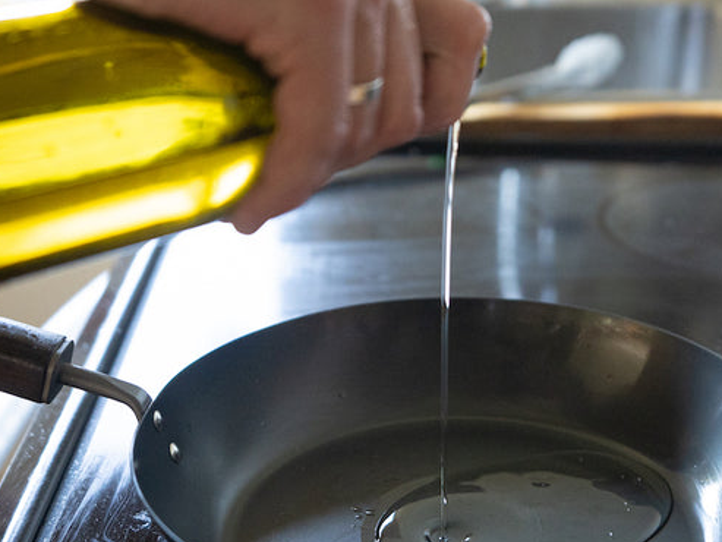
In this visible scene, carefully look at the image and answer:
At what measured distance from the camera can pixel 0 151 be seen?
0.42 meters

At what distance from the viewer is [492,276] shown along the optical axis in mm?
770

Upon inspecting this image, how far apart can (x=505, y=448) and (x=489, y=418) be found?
0.03m

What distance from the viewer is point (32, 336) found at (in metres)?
0.52

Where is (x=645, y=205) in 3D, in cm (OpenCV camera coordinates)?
(20, -5, 89)

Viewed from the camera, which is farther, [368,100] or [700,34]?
[700,34]

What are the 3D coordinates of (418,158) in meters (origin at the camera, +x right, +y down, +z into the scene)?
(0.04, -0.09, 0.98)

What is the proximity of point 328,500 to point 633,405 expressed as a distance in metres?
0.15

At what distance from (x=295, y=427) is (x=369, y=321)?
2.5 inches

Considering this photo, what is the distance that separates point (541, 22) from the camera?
153cm

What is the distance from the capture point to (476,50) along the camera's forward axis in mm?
492

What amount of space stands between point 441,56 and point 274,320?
26cm

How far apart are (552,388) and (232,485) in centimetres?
16

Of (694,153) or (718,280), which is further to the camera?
(694,153)

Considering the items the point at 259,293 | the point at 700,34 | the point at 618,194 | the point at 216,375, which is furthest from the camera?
the point at 700,34

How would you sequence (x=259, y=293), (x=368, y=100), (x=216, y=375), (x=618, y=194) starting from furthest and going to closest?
(x=618, y=194) → (x=259, y=293) → (x=216, y=375) → (x=368, y=100)

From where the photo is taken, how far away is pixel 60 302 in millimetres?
1453

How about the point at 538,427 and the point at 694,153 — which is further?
the point at 694,153

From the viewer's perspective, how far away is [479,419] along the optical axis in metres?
0.61

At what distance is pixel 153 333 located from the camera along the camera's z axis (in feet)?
2.30

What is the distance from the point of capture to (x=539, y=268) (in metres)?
0.78

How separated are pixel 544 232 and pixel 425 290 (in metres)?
0.13

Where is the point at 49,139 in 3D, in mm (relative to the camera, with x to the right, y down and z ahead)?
(-101, -42, 430)
